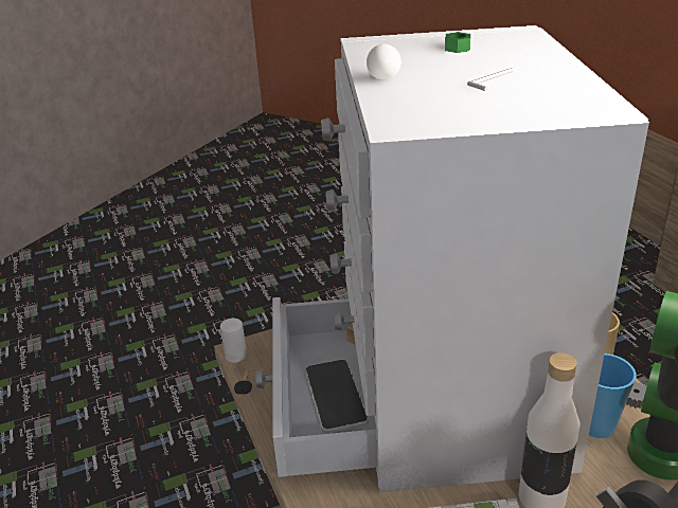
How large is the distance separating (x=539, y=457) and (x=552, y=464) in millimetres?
16

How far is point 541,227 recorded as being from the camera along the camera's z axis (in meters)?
0.753

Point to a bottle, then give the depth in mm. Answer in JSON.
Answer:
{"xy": [551, 439], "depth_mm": 840}

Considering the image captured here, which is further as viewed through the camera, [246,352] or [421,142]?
[246,352]

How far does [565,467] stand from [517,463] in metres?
0.090

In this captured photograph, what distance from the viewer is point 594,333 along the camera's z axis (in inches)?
32.96

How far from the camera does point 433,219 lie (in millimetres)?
738

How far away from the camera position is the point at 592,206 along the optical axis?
0.745m

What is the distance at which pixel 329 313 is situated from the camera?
1.195 metres

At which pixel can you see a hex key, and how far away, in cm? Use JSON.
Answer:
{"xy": [487, 77], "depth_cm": 81.9}

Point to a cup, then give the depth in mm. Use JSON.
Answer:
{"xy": [611, 397], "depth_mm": 960}

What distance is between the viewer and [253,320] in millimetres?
2706

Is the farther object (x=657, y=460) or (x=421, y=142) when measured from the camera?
(x=657, y=460)

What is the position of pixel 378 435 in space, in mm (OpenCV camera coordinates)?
(49, 226, 898)

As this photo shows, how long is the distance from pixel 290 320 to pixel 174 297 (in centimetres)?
175.4

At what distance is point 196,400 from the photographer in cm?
235.6

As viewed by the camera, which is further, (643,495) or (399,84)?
(399,84)

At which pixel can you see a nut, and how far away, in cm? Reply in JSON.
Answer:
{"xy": [458, 42], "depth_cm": 90.5}

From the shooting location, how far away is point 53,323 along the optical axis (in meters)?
2.750

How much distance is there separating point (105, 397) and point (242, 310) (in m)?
0.602

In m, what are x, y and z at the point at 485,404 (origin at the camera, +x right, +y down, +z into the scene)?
(0.180, 0.186, 0.885)
